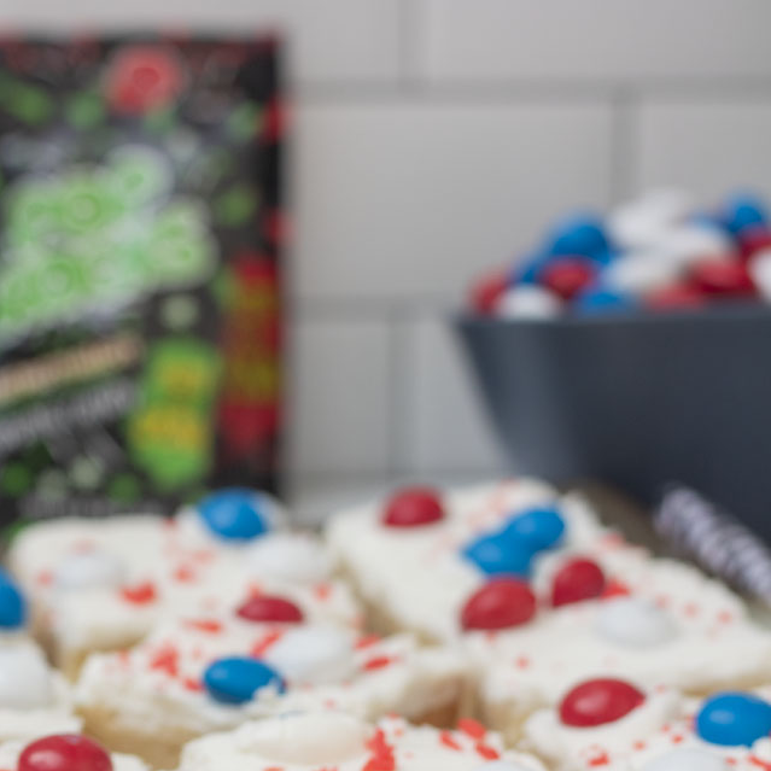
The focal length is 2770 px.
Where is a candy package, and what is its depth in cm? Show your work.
Location: (124, 270)
Opposite edges: (107, 509), (146, 36)
Apparent size = √((146 - 107)² + (509 - 36)²) = 475 px
Physical size ≈ 10.7 cm
Depth = focal length · physical size / apparent size = 2770 · 10.7 / 475 = 62.4 cm
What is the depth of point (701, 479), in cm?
53.9
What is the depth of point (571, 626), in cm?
46.1
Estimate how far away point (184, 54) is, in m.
0.621
